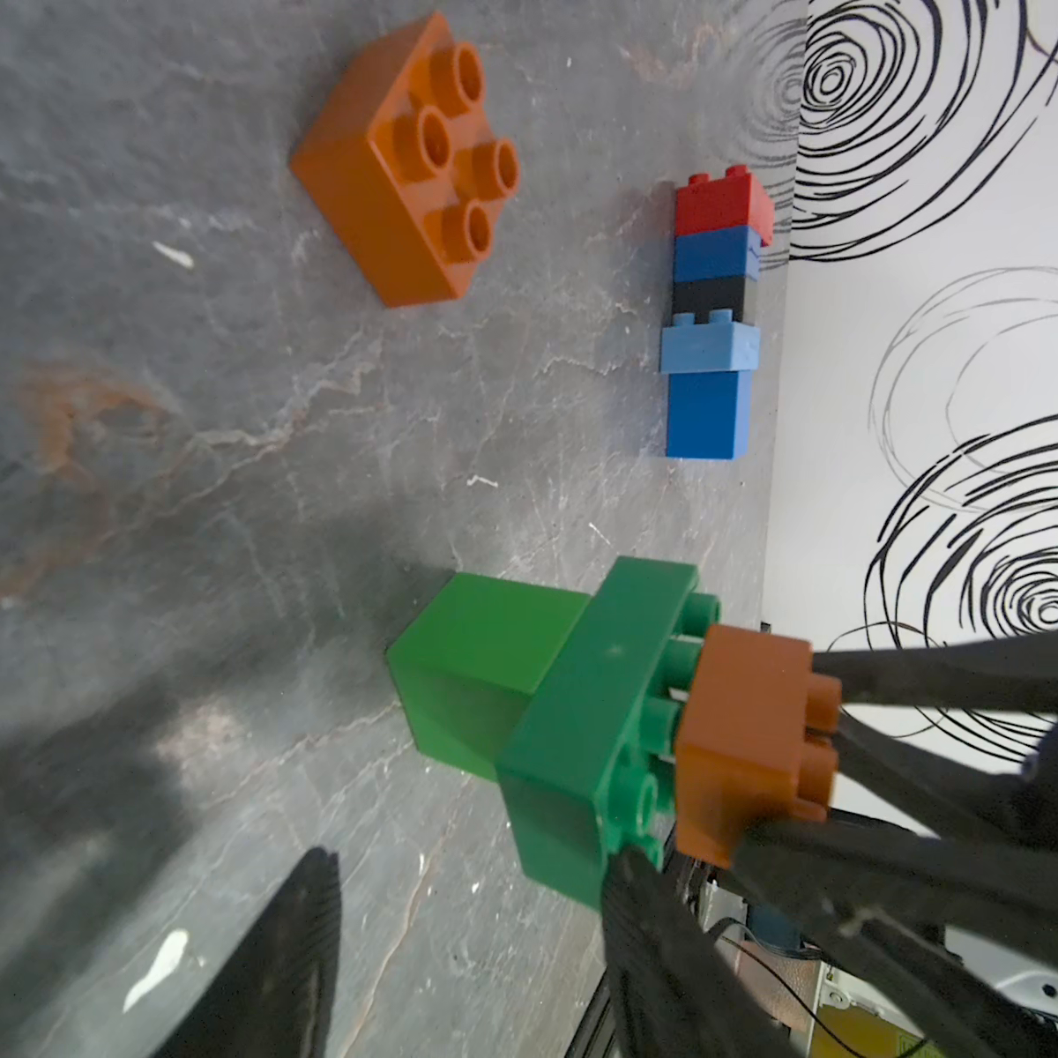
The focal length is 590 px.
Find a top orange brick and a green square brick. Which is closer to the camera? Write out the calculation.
Top orange brick: pixel (407, 170), depth: about 9.8 cm
Green square brick: pixel (478, 648), depth: about 12.9 cm
Compare the depths: 9.8 < 12.9
Answer: top orange brick
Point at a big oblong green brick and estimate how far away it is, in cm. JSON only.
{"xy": [577, 769], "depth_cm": 9.7}
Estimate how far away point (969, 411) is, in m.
0.550
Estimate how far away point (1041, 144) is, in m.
0.490
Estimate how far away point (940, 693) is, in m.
0.111
